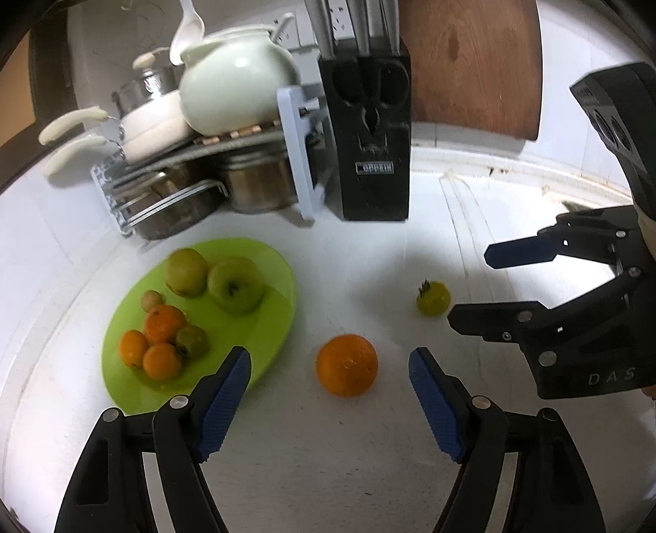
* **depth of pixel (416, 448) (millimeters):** 128
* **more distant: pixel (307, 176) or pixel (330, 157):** pixel (330, 157)
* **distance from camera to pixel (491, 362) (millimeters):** 162
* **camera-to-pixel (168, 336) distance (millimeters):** 186
